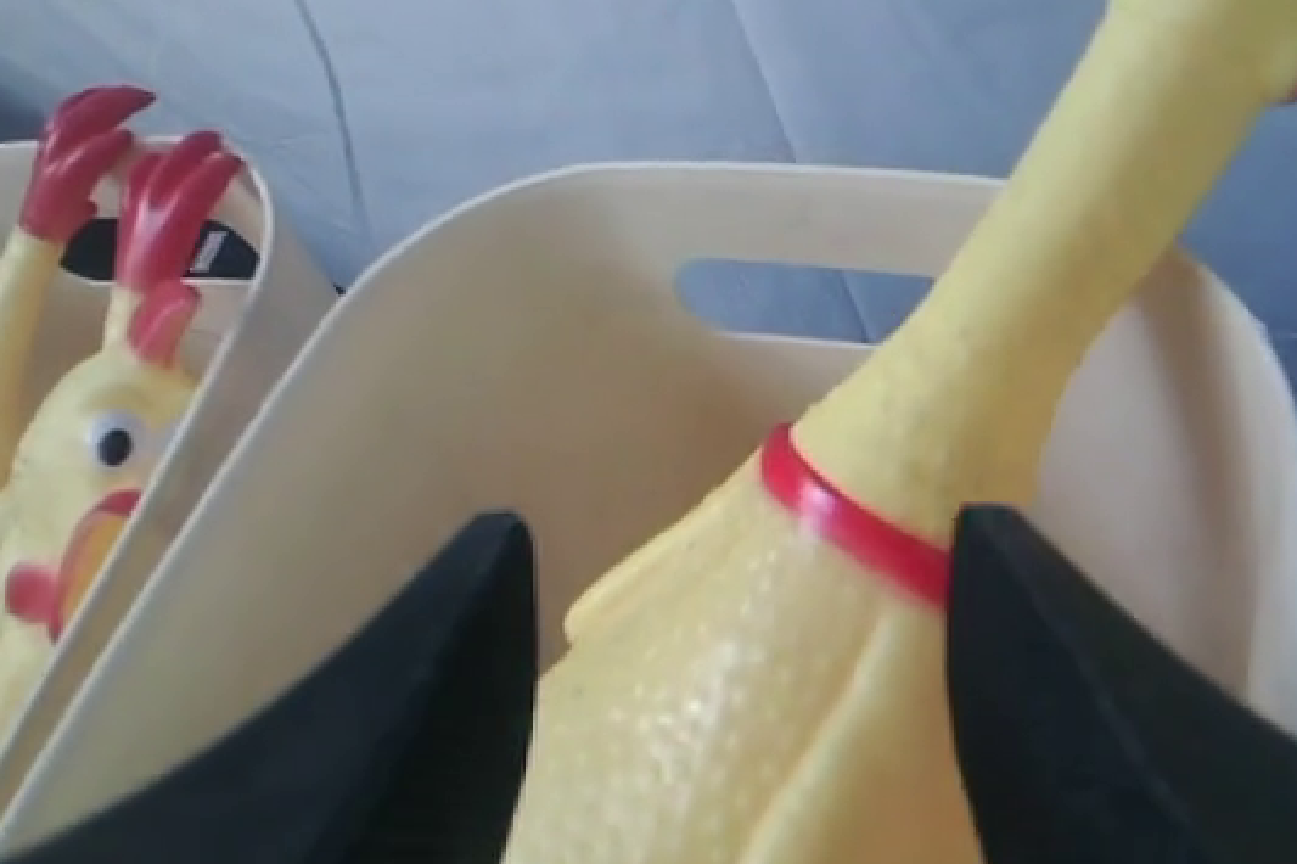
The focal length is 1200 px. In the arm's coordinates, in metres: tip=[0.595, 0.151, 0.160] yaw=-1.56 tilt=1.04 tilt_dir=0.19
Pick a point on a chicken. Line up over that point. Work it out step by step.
Chicken: pixel (740, 750)
Spot straight below the gripper: (843, 747)
Gap right in the picture: about -0.014 m
Gap up in the picture: about 0.000 m
Picture right, in the arm's axes = (cos(yaw), sin(yaw)) = (cos(-1.56), sin(-1.56)) = (0.011, -1.000)
Picture up, in the arm's axes = (-sin(yaw), cos(yaw)) = (1.000, 0.011)
Move = gap right * picture right + gap up * picture up = -0.014 * (0.011, -1.000) + 0.000 * (1.000, 0.011) = (0.000, 0.014) m
Goal = tip + move = (0.595, 0.151) + (0.000, 0.014) = (0.595, 0.165) m
Length of the move = sqrt(0.000^2 + 0.014^2) = 0.014 m
Lined up already (within 0.02 m)? 0.014 < 0.02, so yes
